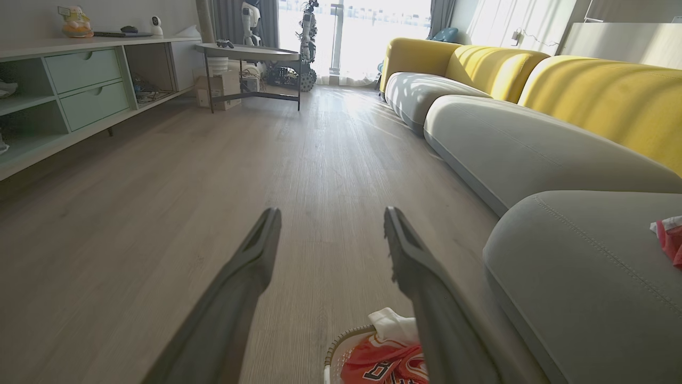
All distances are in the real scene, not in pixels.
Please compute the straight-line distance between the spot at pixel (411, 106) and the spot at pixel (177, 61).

roughly 5.3 ft

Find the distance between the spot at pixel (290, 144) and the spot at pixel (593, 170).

roughly 4.4 ft

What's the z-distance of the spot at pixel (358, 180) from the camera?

roughly 4.1 ft

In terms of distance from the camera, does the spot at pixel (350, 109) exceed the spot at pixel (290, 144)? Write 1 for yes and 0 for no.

1

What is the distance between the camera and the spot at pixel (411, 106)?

roughly 6.3 ft

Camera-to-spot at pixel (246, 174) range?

roughly 4.0 ft

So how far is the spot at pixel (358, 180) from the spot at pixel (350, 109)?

roughly 4.4 ft

